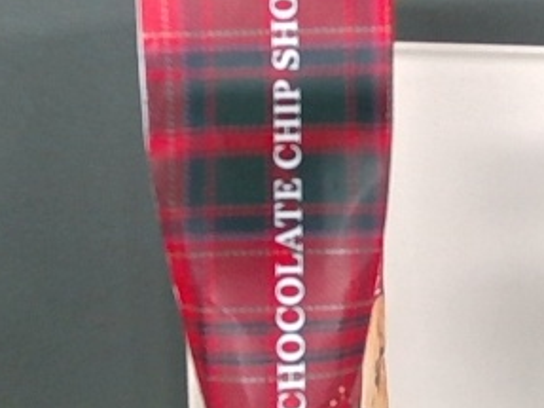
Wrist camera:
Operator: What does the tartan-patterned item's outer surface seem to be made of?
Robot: It seems to be made of thin, glossy printed plastic or coated card.
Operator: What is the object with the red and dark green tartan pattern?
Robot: It is a package of a chocolate chip food product, going by its printed label.
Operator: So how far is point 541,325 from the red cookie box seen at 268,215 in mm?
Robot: ~293 mm
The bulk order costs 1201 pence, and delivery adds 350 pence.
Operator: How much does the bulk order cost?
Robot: The bulk order costs 1201 pence.
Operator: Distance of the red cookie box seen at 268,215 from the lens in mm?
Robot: ~108 mm
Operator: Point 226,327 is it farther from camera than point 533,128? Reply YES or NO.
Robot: NO
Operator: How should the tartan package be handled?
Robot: Grip it gently to avoid crushing it.
